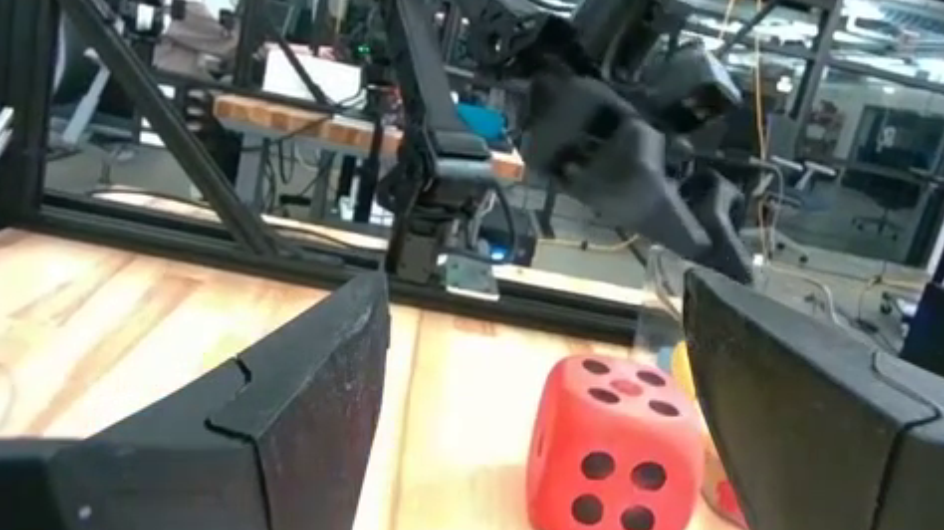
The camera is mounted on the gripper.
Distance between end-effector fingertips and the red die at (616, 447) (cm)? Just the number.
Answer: 24.3
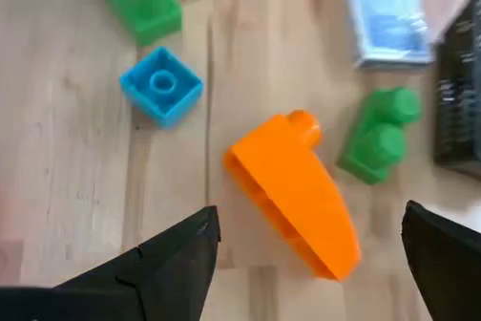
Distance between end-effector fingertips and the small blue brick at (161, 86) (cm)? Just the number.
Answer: 12.5
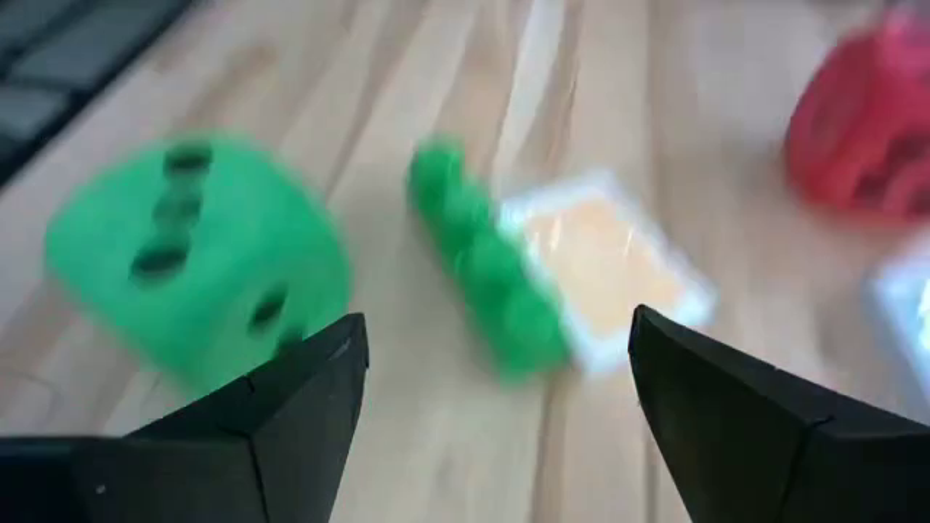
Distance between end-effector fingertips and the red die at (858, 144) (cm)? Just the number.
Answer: 22.8
